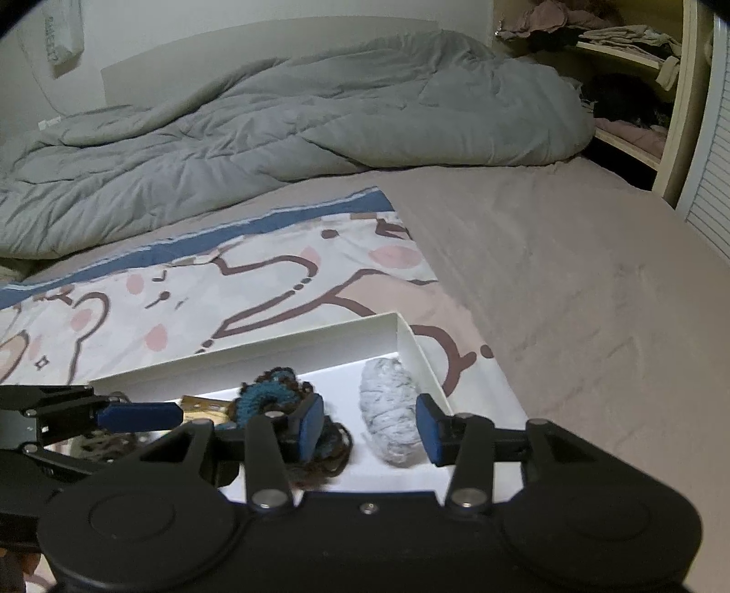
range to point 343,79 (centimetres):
72.0
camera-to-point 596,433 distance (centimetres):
25.3
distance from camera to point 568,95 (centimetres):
63.1
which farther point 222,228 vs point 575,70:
point 575,70
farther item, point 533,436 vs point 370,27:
point 370,27
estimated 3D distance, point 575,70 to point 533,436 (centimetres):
129.7
